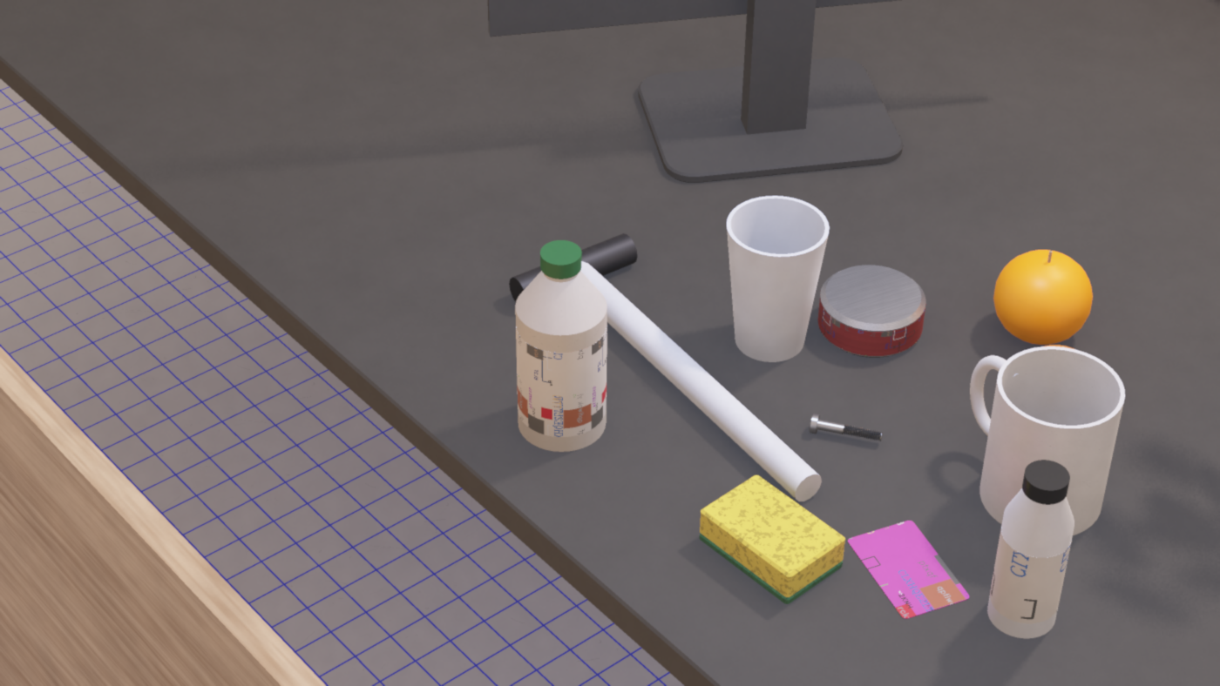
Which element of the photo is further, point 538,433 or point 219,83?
point 219,83

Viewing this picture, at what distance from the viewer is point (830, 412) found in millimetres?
1693

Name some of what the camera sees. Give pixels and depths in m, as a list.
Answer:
- cup (771, 279): 1.675 m
- bottle (561, 353): 1.594 m

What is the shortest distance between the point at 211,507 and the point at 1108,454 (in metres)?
1.244

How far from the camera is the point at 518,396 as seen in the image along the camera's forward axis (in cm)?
165.1

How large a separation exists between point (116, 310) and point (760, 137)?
111.6 cm

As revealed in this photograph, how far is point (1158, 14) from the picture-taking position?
7.094ft

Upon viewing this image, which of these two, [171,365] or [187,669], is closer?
[187,669]

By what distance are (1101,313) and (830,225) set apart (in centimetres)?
24.6

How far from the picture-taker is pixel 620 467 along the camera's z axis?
1643 mm

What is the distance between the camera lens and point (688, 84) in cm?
203.6

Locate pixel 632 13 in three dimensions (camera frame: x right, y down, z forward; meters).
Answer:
(0.019, -0.288, 1.901)

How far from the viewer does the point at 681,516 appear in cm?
160.2

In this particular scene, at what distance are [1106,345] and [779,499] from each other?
13.93 inches

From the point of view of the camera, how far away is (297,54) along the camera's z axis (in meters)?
2.090

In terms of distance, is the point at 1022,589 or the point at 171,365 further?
the point at 171,365

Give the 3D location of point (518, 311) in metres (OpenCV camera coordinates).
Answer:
(-0.067, -0.023, 1.600)

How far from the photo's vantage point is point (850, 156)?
194.7 cm
